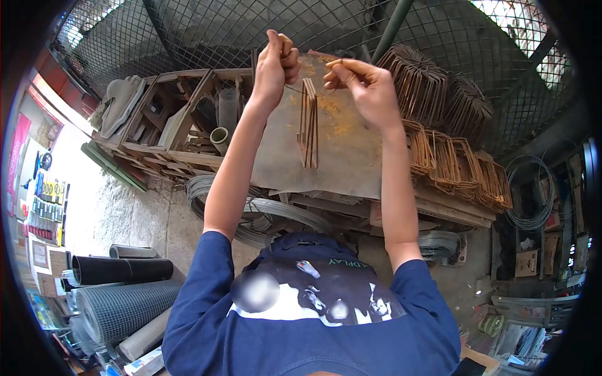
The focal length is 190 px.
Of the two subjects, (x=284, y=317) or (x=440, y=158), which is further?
(x=440, y=158)

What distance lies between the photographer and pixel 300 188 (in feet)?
1.677

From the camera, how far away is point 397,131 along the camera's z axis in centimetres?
24.0

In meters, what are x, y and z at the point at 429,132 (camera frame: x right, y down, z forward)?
(0.432, -0.188, 0.537)

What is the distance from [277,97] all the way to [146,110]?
127.8 centimetres

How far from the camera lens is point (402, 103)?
0.551 meters

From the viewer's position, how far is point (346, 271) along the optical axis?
0.321 metres

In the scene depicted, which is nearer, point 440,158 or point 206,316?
point 206,316

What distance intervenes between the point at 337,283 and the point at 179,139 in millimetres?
958

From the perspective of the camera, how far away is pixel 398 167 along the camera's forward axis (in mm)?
266

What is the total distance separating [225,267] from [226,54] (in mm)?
1255

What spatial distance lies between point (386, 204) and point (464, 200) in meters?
0.455

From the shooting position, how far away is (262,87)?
23.6 centimetres

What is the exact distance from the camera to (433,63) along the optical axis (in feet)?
1.551

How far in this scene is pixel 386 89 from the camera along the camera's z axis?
0.699 feet

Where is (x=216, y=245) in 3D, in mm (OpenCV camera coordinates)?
(-138, 93, 278)

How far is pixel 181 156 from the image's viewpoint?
0.789 m

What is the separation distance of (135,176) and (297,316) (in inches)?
81.35

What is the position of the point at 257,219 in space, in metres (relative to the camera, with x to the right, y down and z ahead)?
(-0.337, 0.241, 1.412)

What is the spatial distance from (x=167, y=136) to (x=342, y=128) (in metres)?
1.221
